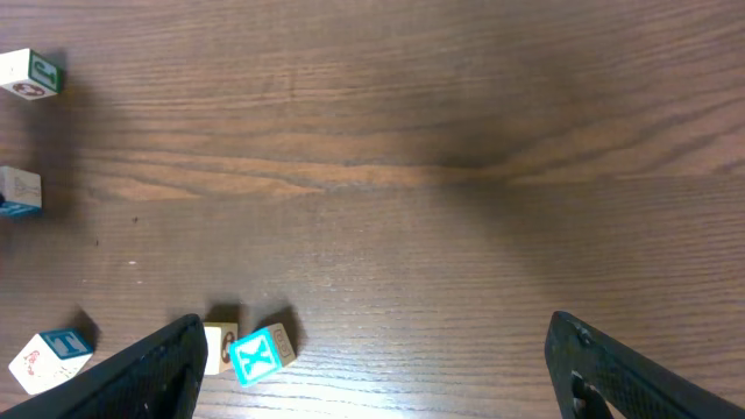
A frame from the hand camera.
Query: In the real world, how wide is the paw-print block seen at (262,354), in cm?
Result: About 3.8 centimeters
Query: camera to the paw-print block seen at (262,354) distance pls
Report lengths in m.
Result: About 0.246 meters
